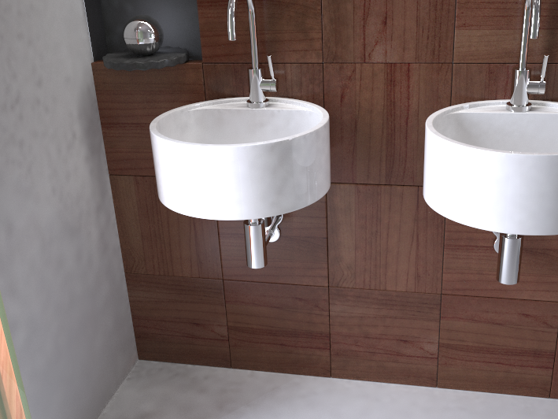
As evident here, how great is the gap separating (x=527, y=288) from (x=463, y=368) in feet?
1.03

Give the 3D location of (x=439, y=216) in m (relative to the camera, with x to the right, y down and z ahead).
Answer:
(0.42, 0.02, 1.83)

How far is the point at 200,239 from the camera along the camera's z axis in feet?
6.64

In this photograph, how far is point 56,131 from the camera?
173 cm

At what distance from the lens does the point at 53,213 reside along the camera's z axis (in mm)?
1734

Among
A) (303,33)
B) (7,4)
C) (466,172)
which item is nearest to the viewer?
(466,172)

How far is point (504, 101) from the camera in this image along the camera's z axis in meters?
1.66

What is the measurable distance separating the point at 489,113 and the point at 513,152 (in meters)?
0.32

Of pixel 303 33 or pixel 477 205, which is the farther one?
pixel 303 33

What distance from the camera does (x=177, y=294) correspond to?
6.95 ft

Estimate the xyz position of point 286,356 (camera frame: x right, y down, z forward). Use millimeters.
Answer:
(24, 447, 2117)

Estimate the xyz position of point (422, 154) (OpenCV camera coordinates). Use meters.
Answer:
(0.37, -0.14, 1.77)

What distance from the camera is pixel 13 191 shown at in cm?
158

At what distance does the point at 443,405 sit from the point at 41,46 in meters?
1.42

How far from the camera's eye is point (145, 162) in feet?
6.45

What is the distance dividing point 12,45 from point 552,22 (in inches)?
47.6

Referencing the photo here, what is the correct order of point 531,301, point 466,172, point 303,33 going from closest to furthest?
point 466,172, point 303,33, point 531,301

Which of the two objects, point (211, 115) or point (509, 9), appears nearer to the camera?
point (509, 9)

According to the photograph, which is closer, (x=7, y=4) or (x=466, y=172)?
(x=466, y=172)

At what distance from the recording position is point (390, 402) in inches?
78.4

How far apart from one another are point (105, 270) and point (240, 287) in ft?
1.28

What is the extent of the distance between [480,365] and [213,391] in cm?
79

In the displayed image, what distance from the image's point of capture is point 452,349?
6.48 ft
